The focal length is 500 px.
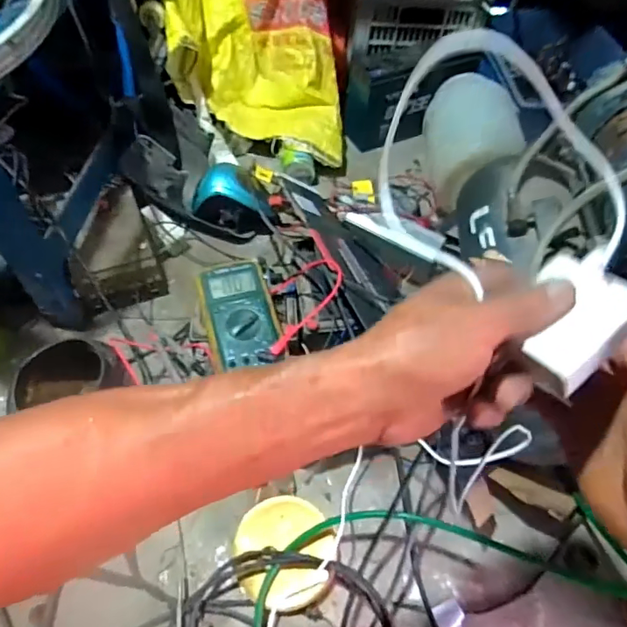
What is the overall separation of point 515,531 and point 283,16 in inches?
39.85

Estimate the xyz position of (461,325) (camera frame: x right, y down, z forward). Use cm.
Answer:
(7.4, 0.6, 25.2)

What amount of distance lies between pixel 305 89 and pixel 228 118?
168 millimetres

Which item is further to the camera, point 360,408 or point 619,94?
point 619,94

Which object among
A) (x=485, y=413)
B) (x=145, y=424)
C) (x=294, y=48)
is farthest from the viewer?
(x=294, y=48)

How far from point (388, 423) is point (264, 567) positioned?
43.2cm

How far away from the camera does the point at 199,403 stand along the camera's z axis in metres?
0.246

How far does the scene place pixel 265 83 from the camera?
1.091 meters

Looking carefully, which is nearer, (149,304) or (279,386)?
(279,386)

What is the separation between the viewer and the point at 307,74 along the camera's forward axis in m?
1.003

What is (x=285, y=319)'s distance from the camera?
0.713 metres

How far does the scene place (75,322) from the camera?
0.803 m

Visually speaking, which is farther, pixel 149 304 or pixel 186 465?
pixel 149 304

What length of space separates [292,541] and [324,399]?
43.1 centimetres

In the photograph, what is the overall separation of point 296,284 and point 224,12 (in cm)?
62.5

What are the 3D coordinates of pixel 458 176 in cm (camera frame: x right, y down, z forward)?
(26.2, -24.7, 90.7)

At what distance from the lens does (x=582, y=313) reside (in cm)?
26.5

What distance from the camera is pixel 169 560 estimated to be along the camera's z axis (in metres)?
0.620

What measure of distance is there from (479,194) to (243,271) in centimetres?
40.2

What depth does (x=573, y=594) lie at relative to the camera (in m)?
0.617

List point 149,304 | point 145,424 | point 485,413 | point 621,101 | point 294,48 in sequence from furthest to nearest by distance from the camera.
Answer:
point 294,48 > point 149,304 > point 621,101 > point 485,413 > point 145,424

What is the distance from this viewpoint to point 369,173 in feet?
3.611

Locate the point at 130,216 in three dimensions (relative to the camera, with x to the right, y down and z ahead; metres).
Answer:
(-0.310, -0.164, 0.853)
